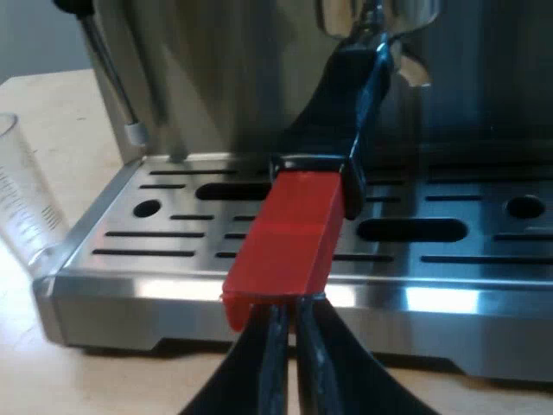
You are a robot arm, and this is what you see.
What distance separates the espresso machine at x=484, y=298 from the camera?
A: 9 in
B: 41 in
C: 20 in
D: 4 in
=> A
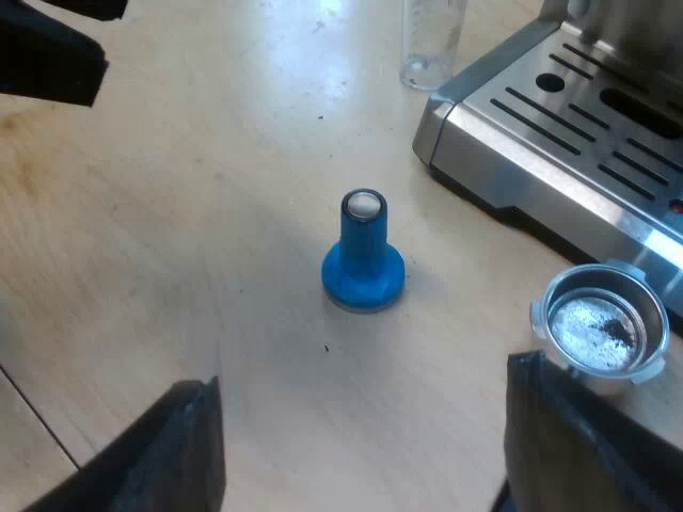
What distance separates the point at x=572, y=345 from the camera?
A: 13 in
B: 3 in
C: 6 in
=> A
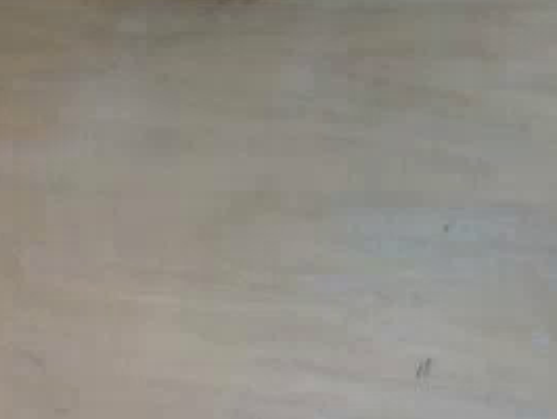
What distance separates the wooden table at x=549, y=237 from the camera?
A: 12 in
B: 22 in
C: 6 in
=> A
